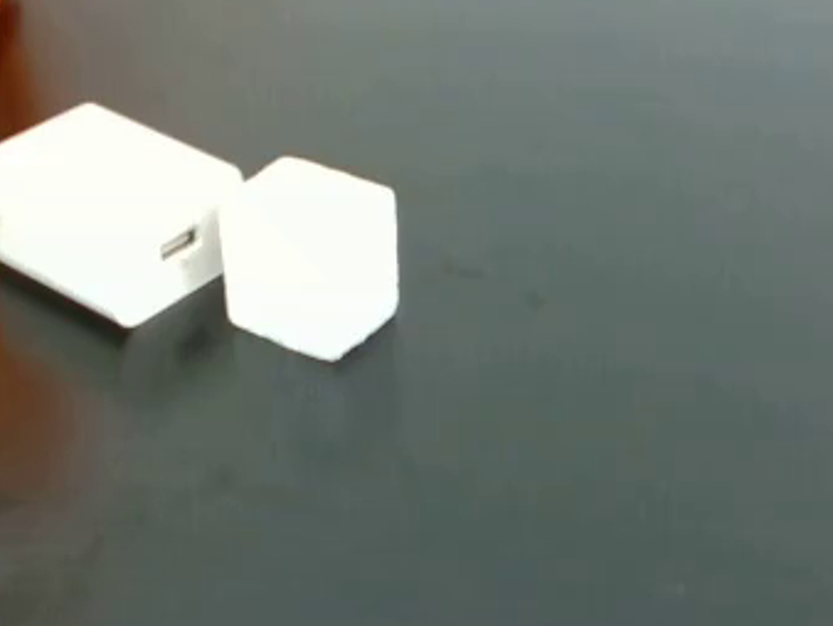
### For an arm entering from the left edge of the camera's view, which of the white cube at column 311, row 257 or the white charger plug is first in line?
the white charger plug

### Shove the white cube at column 311, row 257 away from the white charger plug: does it go right or left in this picture?
right

